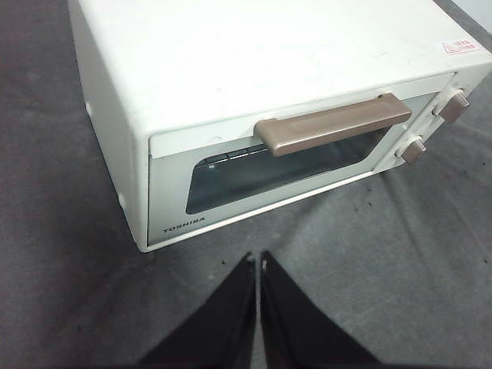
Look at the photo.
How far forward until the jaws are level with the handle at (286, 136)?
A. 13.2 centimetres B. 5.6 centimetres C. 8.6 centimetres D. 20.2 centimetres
A
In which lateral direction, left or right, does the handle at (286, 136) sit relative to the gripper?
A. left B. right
B
